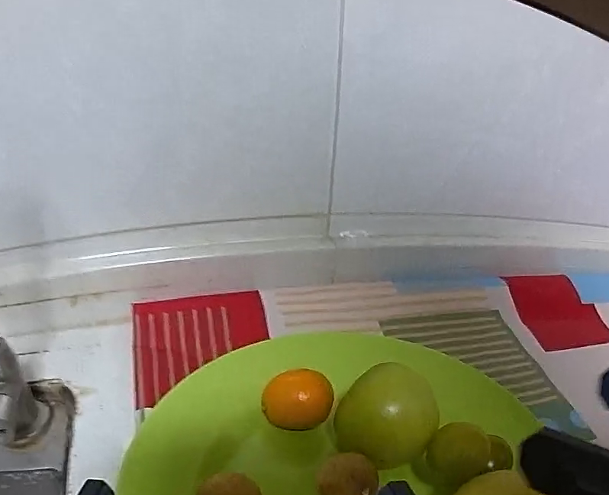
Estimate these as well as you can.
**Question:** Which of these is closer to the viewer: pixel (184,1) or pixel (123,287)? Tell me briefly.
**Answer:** It looks like pixel (184,1) is nearer.

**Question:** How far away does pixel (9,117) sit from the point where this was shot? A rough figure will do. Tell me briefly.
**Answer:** About 245 mm.

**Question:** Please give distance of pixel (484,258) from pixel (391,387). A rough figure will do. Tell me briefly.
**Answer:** Estimated: 222 mm.

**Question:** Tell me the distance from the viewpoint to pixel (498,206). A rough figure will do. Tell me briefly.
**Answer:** It's about 382 mm away.

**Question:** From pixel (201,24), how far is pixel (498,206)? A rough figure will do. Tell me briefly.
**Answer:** About 272 mm, straight-line.

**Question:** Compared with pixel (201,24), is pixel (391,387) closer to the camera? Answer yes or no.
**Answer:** yes

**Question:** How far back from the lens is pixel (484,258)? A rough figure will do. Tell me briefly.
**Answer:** The depth is 379 mm.

